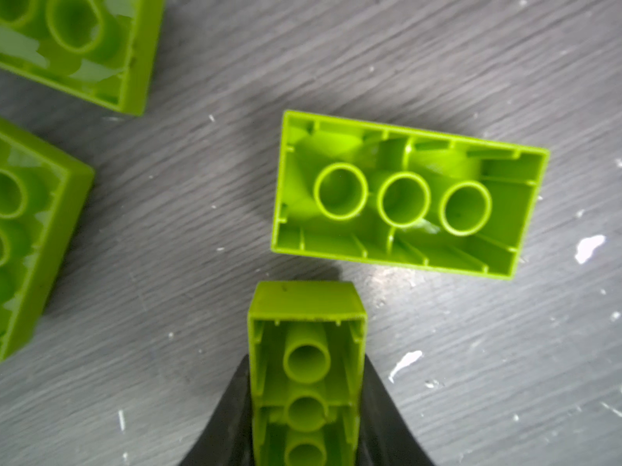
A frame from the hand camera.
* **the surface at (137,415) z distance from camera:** 10.3 cm
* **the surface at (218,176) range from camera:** 8.2 cm
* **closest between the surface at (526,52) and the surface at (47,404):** the surface at (526,52)
